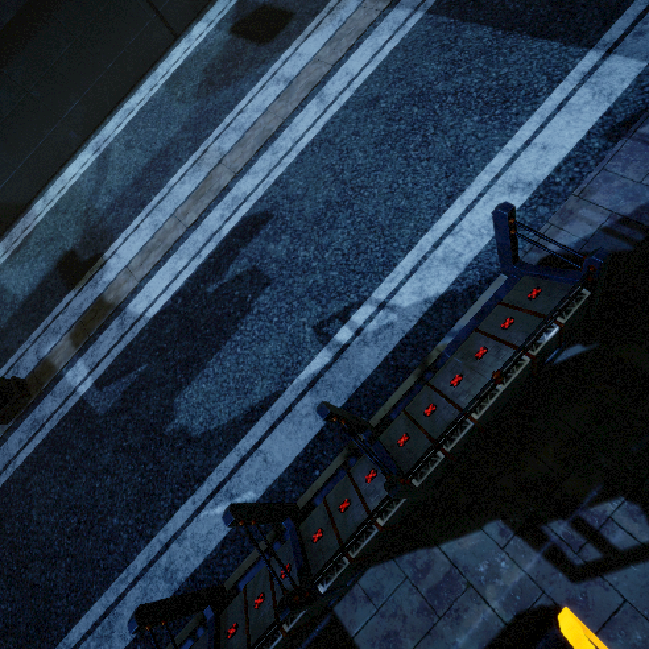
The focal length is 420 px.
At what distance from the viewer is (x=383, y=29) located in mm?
7025

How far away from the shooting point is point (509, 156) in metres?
5.13

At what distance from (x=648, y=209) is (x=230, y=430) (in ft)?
17.5

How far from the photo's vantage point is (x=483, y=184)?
16.9ft

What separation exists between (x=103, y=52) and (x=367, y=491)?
10.6 metres

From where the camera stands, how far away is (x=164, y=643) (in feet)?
15.8

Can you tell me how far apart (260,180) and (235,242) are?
117 cm

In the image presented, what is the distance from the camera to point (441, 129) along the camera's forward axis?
18.8ft

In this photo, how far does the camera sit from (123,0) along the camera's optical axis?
9.04 meters

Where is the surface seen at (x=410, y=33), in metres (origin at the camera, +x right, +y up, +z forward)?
(1.40, 4.66, 6.70)

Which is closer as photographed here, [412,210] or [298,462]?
[298,462]

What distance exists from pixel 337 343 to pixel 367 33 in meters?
5.62

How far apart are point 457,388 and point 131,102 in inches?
399

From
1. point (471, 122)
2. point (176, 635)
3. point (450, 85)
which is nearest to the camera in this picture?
point (176, 635)

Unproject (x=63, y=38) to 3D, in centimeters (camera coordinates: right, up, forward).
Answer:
(-535, 588, 882)

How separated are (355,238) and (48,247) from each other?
23.5 feet

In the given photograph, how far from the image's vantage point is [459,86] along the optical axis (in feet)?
19.3

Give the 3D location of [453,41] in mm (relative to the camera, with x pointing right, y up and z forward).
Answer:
(1936, 4236, 6239)

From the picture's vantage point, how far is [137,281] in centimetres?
739

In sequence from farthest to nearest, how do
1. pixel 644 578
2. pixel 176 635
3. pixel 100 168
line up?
pixel 100 168 → pixel 176 635 → pixel 644 578

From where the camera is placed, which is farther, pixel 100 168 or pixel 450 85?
pixel 100 168

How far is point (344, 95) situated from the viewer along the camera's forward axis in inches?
269

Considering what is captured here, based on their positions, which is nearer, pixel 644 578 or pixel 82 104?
pixel 644 578
